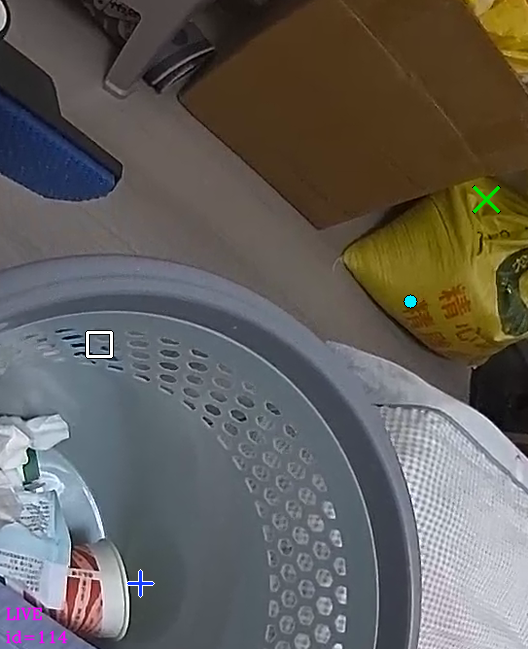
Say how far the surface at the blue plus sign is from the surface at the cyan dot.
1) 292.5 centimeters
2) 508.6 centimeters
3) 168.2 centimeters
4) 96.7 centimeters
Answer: 4
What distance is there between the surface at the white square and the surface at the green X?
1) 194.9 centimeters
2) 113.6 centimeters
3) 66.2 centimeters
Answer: 2
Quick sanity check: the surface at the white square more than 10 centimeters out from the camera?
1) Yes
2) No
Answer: 1
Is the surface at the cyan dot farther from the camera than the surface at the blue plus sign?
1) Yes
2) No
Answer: 1
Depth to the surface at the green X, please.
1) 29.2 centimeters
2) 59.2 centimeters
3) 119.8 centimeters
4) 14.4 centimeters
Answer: 3
